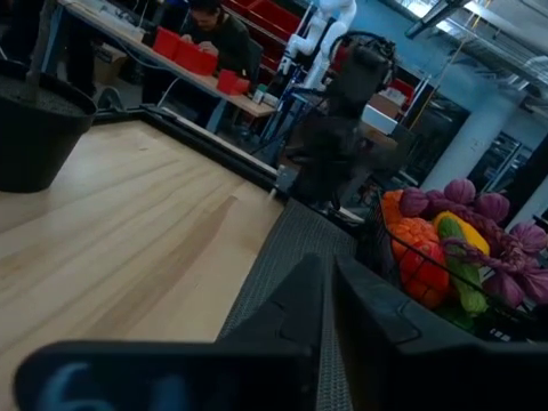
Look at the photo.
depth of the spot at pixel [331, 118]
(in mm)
about 562 mm

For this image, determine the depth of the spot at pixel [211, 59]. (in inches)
about 84.0 in

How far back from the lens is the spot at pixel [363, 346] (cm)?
about 7.5 cm

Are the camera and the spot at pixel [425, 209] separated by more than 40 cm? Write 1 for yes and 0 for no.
1

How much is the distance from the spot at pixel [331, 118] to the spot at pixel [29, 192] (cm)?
about 39.8 cm

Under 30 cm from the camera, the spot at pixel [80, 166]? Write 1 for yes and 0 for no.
0

